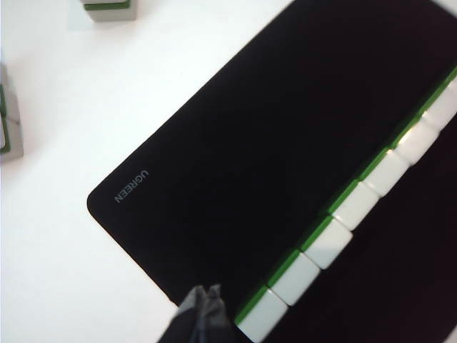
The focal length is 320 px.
Question: left or right of the gripper, the hand cards?
Answer: Right.

Question: Is the hand cards beyond where the jaws end up after a 60 mm advance along their pointing direction?
Answer: Yep.

